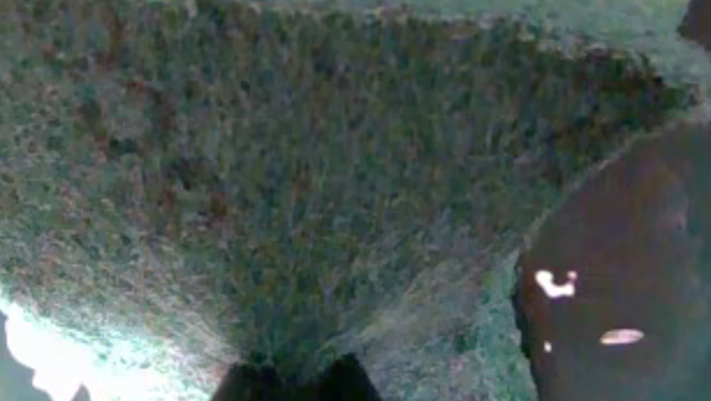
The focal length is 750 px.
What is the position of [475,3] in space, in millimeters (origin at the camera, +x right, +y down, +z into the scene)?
(11, -18, 69)

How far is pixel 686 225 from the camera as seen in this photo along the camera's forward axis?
104 millimetres

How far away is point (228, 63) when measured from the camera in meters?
0.070

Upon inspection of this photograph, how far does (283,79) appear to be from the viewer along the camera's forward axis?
7.1cm

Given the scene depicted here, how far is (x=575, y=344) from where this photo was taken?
0.113 meters

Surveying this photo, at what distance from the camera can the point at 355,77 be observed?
0.071 metres

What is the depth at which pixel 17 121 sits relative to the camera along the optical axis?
76 mm

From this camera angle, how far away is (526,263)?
0.348ft

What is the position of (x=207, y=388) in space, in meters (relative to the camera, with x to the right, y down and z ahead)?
(-0.019, 0.024, 0.098)

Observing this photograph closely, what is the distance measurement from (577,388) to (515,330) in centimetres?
1.6

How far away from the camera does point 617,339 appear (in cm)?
11.3

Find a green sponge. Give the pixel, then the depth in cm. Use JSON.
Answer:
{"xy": [292, 107], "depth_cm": 7.3}
